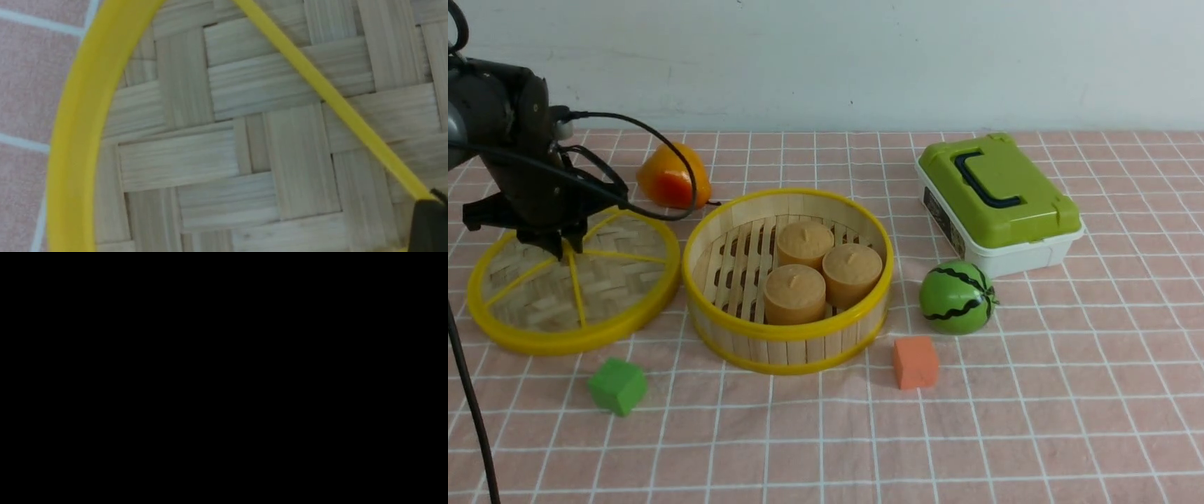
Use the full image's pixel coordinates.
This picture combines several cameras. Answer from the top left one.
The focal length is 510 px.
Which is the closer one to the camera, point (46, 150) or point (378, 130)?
point (378, 130)

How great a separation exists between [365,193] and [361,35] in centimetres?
4.4

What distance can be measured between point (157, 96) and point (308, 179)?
51 millimetres

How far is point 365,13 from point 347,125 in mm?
33

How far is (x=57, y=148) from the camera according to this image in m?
0.16

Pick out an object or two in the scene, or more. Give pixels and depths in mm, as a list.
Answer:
- lid (272, 125): 144 mm

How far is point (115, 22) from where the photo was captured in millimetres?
158

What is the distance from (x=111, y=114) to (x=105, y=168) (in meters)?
0.02

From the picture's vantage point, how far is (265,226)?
14.1 centimetres

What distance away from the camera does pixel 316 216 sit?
0.454 ft

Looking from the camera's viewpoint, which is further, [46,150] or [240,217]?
[46,150]

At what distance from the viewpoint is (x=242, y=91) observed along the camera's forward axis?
14.7cm

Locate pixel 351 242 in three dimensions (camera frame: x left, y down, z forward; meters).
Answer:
(-0.034, 0.031, 0.136)

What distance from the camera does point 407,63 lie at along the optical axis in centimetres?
13.7

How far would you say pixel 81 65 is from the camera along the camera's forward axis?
158 millimetres

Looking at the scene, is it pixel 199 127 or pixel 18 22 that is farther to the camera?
pixel 18 22

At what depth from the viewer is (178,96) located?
5.95 inches

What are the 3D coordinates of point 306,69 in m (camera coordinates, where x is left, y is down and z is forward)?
(-0.023, -0.016, 0.141)
